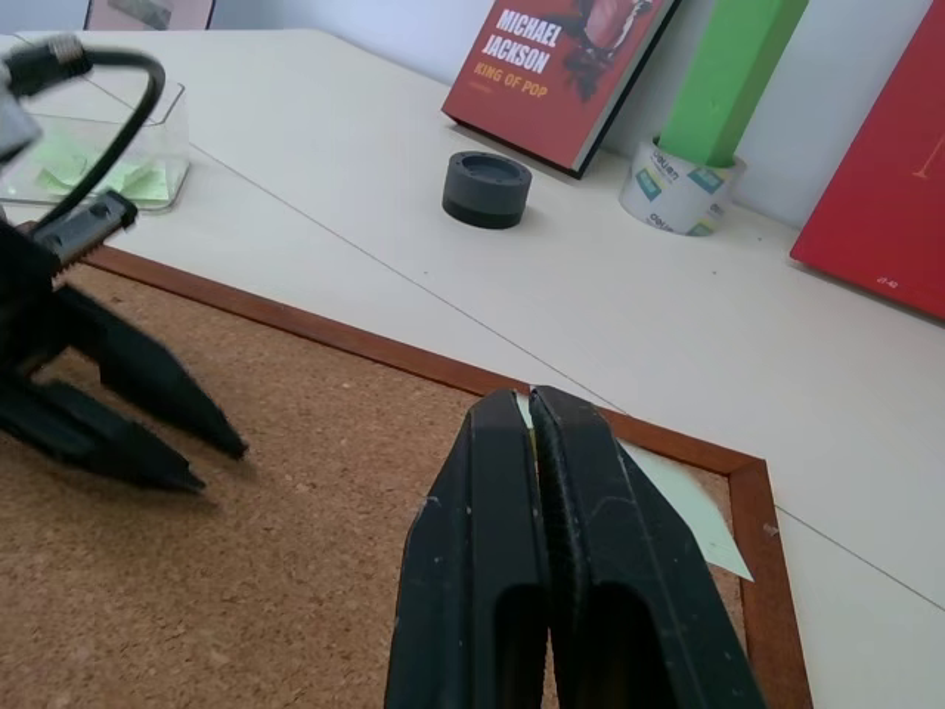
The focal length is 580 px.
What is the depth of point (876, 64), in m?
0.495
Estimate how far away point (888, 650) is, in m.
0.209
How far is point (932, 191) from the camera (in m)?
0.442
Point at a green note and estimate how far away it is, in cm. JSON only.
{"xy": [746, 36], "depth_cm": 43.7}
